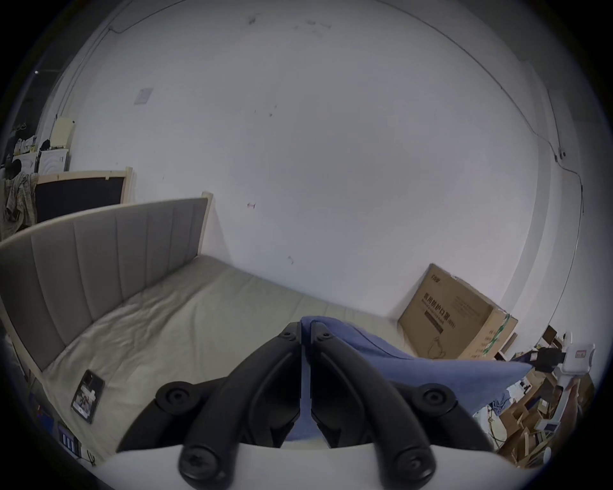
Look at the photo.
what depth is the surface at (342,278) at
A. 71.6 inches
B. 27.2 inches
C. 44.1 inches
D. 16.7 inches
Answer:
C
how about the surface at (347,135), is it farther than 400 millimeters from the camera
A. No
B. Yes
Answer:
B
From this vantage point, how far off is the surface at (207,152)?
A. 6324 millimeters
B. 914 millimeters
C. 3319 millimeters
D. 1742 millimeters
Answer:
B
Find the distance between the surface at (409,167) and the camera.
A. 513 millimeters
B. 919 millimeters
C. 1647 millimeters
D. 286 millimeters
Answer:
B
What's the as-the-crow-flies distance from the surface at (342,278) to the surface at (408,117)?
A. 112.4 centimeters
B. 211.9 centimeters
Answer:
A
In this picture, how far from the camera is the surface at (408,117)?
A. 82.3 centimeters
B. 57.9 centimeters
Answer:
A
